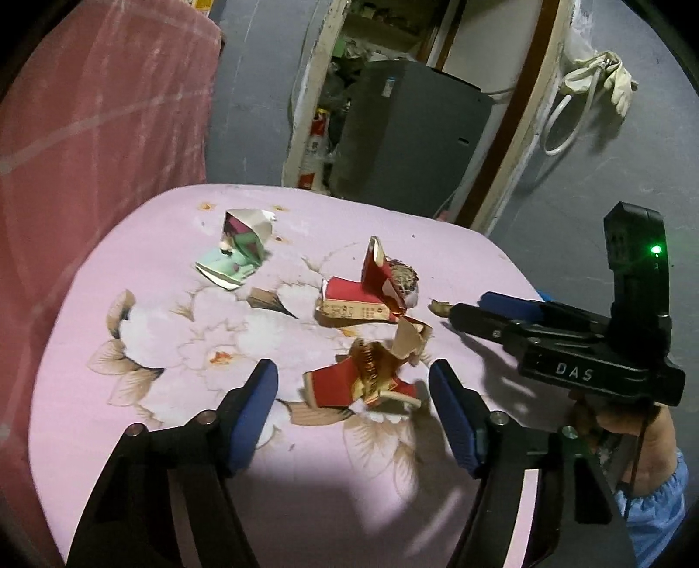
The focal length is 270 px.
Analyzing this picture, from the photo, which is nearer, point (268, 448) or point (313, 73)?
point (268, 448)

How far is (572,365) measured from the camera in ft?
0.301

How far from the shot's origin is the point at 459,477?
92 mm

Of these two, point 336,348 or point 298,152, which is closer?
point 336,348

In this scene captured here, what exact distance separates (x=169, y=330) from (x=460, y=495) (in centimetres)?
15.7

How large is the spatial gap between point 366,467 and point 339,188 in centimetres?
141.9

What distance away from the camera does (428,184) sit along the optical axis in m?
1.132

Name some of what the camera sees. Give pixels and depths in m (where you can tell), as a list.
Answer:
- pink flowered table [109, 433]
- torn red carton [365, 384]: 0.115 m
- green-white carton [231, 255]: 0.167 m
- grey cabinet [406, 140]: 0.948 m

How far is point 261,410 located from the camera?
0.293 ft

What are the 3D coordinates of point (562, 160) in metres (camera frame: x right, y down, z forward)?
(0.744, -0.471, 0.627)

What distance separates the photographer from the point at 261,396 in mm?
91

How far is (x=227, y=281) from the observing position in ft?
0.489

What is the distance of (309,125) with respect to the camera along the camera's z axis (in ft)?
1.809

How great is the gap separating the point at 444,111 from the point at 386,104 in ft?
0.820

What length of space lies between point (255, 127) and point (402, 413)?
25.31 inches

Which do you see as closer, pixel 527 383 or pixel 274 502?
pixel 274 502

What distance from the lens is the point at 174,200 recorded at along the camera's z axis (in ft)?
0.655

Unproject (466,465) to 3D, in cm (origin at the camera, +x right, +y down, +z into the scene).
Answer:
(3.5, 5.2, 6.3)
